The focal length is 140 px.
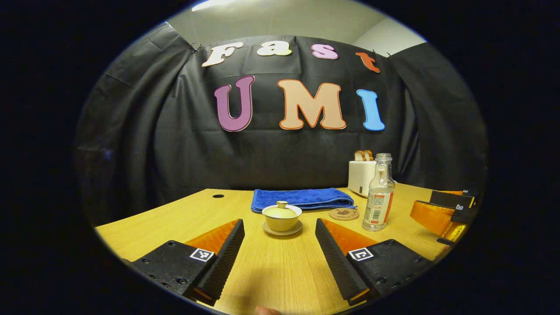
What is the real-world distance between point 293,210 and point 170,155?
2.320 ft

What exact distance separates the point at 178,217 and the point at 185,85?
0.850 metres

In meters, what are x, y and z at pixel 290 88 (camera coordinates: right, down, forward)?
(0.062, -0.431, 0.643)

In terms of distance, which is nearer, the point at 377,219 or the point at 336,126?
the point at 377,219

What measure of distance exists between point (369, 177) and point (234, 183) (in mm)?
632

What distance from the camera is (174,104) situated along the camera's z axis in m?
0.588

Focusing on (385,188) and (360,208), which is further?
(360,208)

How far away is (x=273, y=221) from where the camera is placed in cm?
24.7

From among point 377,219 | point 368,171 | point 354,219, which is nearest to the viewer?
point 377,219

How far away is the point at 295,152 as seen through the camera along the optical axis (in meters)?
0.670

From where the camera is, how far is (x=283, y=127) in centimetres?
65.4

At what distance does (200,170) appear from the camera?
67.0cm

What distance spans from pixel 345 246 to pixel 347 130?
0.700 meters

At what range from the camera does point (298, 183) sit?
69.3 centimetres

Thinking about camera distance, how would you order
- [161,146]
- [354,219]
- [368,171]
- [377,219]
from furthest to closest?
1. [161,146]
2. [368,171]
3. [354,219]
4. [377,219]

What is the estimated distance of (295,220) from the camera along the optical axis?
0.257m

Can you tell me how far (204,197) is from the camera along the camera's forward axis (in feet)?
1.766

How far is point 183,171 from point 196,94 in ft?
1.718

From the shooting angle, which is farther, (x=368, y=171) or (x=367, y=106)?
(x=367, y=106)

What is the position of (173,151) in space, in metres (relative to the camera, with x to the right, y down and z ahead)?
(-0.570, -0.060, 0.602)

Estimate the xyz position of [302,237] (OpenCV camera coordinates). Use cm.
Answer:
(5.0, 18.1, 24.6)

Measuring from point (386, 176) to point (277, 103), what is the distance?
0.609 m

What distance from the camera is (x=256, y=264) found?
0.522 feet
